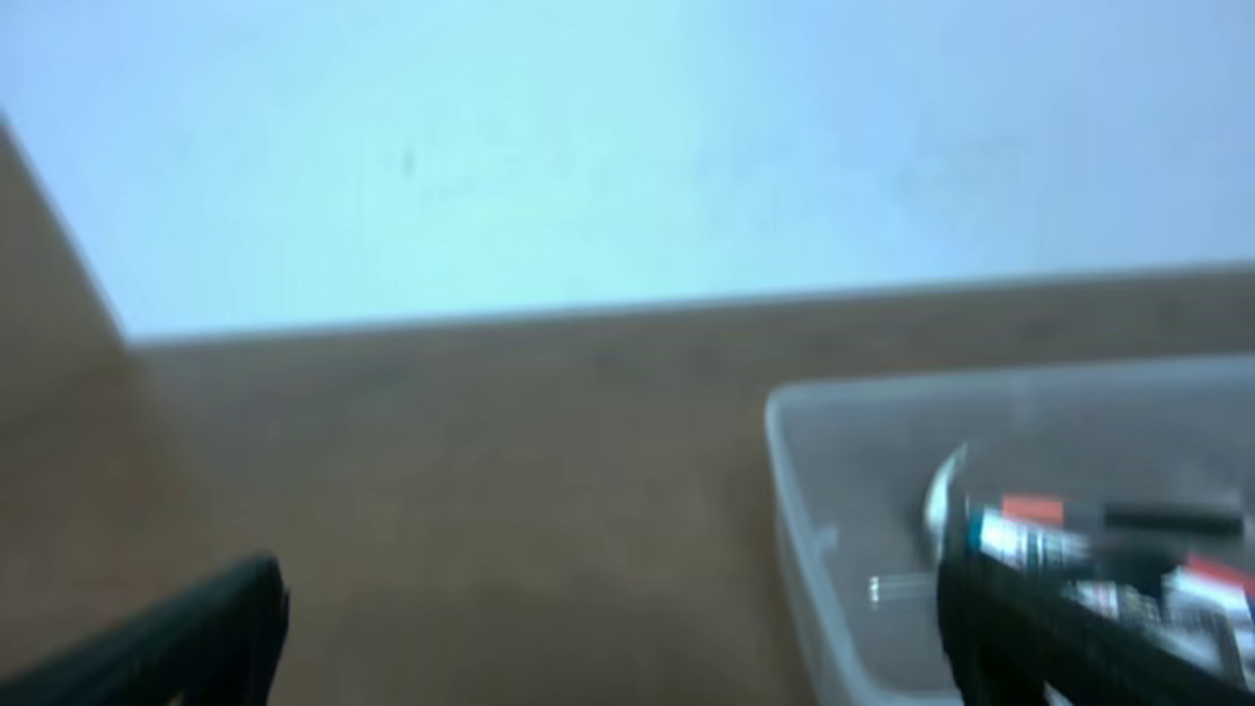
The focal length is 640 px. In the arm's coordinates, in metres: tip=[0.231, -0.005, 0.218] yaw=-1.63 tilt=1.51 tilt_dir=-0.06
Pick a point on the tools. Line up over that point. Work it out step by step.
Tools: at (1069, 518)
Where the gripper would land: below the picture
Offset right in the picture ≈ 0.240 m
Offset up in the picture ≈ 0.200 m
Picture right, in the arm's axes = (cos(yaw), sin(yaw)) = (cos(-1.63), sin(-1.63)) = (-0.059, -0.998)
Picture up, in the arm's axes = (-sin(yaw), cos(yaw)) = (0.998, -0.059)
Move = offset right × picture right + offset up × picture up = 0.240 × (-0.059, -0.998) + 0.200 × (0.998, -0.059) = (0.185, -0.251) m
Goal = tip + move = (0.231, -0.005) + (0.185, -0.251) = (0.416, -0.256) m
Distance to move = √(0.185² + (-0.251)²) = 0.312 m
Lined up before moving (within 0.02 m)? 0.312 ≥ 0.02, so no
